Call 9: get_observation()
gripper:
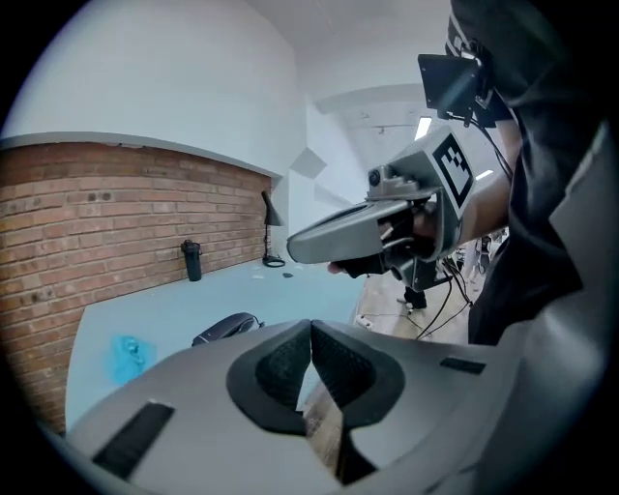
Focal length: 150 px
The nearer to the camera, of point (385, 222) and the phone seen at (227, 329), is point (385, 222).
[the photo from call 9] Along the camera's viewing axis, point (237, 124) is 25.3in out.
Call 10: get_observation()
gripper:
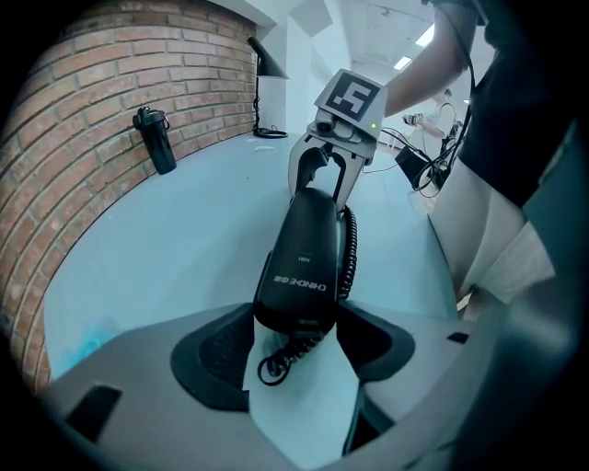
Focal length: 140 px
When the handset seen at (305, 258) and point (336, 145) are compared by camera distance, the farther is point (336, 145).
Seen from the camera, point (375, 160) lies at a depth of 17.8in.
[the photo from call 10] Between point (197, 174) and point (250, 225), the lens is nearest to point (250, 225).
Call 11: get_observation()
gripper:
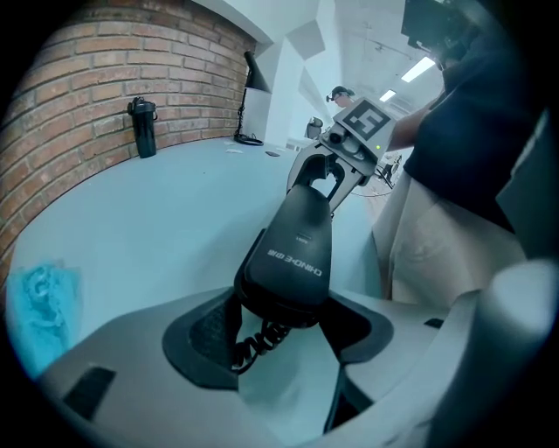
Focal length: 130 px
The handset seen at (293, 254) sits 4.0in from the camera.
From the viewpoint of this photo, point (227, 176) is 11.6in away.
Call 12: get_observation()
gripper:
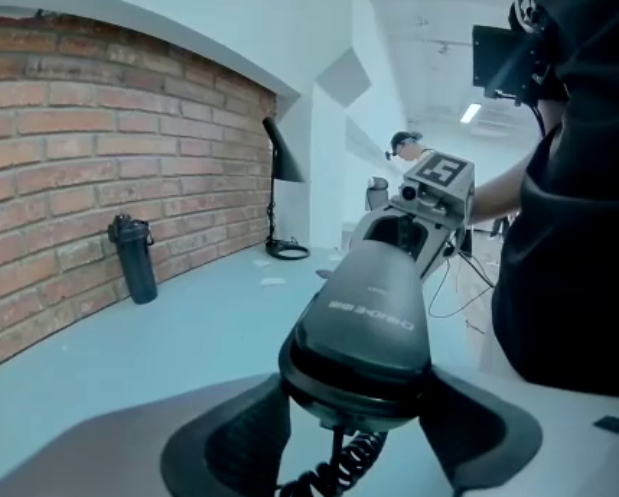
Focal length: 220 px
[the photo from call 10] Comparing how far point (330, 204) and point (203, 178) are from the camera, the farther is point (203, 178).
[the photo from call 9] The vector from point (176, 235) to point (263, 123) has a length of 34.3in.
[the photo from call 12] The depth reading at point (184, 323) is 16.5in.
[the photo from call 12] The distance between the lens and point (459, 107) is 128.9in.
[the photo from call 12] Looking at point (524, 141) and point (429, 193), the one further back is point (524, 141).
